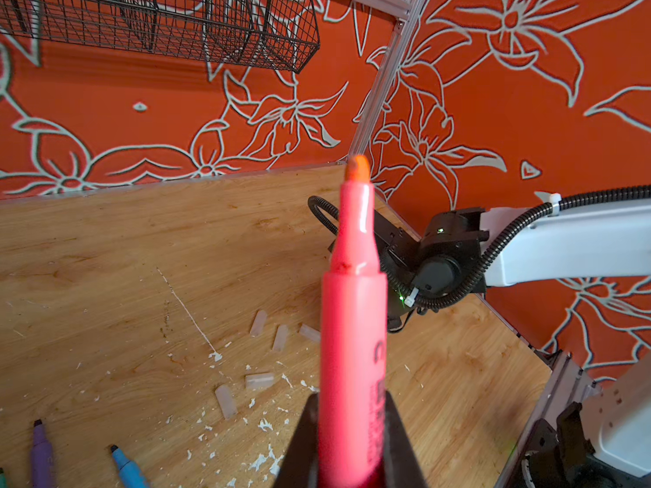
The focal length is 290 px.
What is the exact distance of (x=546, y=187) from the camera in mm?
585

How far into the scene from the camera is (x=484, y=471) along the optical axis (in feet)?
1.351

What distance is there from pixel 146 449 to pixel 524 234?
0.433m

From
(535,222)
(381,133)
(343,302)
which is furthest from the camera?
(381,133)

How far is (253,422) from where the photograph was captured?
377mm

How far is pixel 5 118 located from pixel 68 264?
0.703 feet

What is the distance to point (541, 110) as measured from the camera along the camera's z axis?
561 millimetres

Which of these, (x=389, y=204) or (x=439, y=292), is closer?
(x=439, y=292)

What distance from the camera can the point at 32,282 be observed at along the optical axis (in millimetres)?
418

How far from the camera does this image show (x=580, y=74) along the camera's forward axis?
1.653 feet

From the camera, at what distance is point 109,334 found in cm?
40.1

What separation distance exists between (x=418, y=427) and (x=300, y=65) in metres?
0.562

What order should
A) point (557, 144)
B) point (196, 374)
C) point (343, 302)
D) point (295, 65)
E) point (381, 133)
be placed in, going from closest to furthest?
point (343, 302)
point (196, 374)
point (295, 65)
point (557, 144)
point (381, 133)

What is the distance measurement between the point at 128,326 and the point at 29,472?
15.1 centimetres

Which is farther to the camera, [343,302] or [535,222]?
[535,222]

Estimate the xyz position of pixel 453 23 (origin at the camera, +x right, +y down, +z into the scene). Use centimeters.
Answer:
(29.4, -47.0, 64.9)

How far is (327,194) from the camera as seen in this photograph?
76.7 centimetres

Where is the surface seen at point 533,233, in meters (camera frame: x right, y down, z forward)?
(0.179, -0.008, 0.242)

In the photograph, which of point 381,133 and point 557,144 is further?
point 381,133

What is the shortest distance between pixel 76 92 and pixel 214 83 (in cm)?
21.0

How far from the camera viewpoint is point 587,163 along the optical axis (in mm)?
525

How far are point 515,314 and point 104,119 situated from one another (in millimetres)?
927

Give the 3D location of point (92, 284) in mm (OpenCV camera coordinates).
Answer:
(-326, 53, 438)
